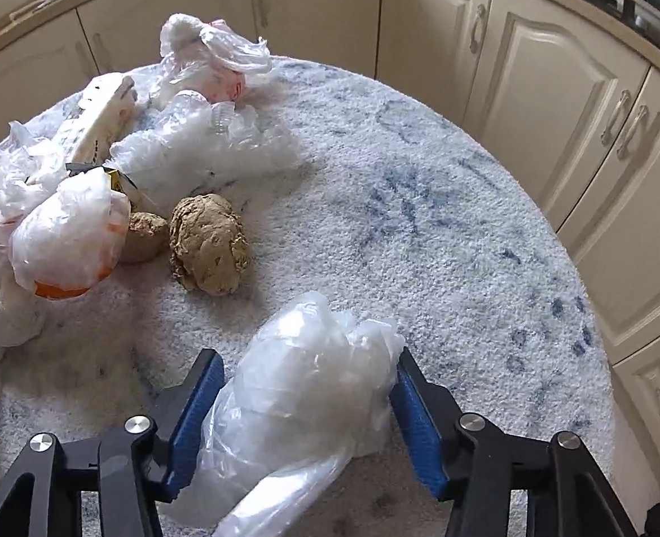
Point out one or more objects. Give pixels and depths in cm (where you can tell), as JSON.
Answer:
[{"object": "crumpled clear plastic bag", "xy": [304, 403]}, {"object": "table", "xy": [422, 211], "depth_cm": 16.0}, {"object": "orange-bottomed bag", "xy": [67, 239], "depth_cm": 9.1}]

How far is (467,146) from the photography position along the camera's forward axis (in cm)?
19.0

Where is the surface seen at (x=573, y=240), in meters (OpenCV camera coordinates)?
(0.610, -0.067, 0.710)

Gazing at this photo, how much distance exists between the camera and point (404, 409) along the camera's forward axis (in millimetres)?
93

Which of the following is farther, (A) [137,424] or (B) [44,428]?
(B) [44,428]

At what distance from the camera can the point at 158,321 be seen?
12.7 cm

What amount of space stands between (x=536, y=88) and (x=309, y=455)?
833mm

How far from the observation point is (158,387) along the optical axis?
113 millimetres

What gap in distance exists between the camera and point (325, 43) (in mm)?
861

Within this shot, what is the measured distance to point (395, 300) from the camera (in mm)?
135

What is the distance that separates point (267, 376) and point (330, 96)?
191mm

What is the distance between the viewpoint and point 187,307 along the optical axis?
13.1 cm

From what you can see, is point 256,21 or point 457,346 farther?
point 256,21

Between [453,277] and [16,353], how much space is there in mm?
208

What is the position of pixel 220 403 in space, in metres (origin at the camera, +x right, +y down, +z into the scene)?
(-0.031, 0.040, 0.093)

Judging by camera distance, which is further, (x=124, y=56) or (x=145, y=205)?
(x=124, y=56)

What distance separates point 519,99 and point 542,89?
0.076 meters

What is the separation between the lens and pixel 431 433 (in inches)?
2.97
